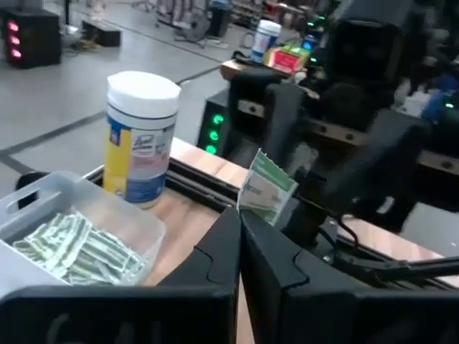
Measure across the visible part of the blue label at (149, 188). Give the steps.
Real size ~ 6.9 cm
Endpoints: (125, 193), (164, 186)
Size in pixels = sqrt((164 - 125)**2 + (193 - 186)**2) = 40 px
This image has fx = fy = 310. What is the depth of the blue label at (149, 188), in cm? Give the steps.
Distance from the camera = focal length * real size / size in pixels = 310 * 6.9 / 40 = 53.5 cm
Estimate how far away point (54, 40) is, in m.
3.063
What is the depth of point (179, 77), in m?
3.728
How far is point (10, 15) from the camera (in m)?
2.727
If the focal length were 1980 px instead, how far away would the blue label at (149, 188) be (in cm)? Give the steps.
Distance from the camera = focal length * real size / size in pixels = 1980 * 6.9 / 40 = 341.6 cm
